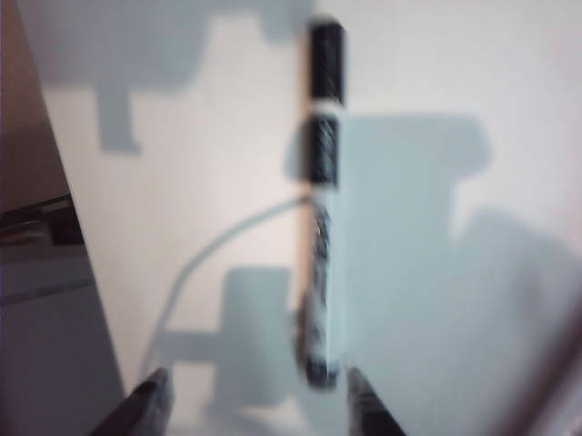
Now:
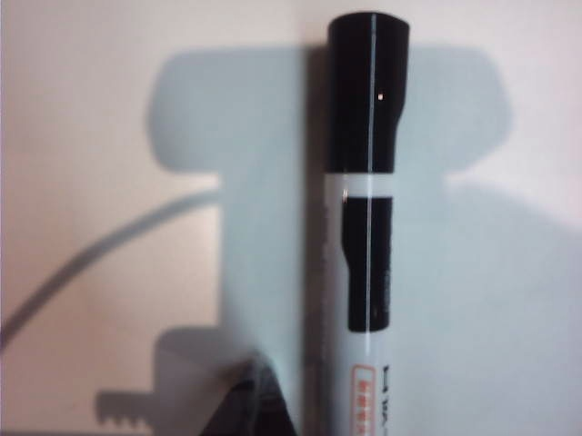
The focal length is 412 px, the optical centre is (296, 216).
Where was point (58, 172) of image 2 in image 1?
[200, 119]
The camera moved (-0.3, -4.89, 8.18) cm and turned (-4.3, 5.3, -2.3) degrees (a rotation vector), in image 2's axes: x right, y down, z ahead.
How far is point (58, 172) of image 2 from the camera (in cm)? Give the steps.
Same point in image 1: (200, 119)
Lens distortion: small
Corrected for the turn = (200, 119) rotated by (4.3, -5.3, 2.3) degrees = (161, 78)
Parallax in x = 161 − 58 = 103 px
Pixels from centre = 161 − 296 = -135 px
Depth = (focal length × move right − pixels from centre × move ahead) ÷ parallax = (412 × (-0.3) − (-135) × 8.18) ÷ 103 = (-123.6 − (-1104.3)) ÷ 103 = 980.7 ÷ 103 = 9.5 cm
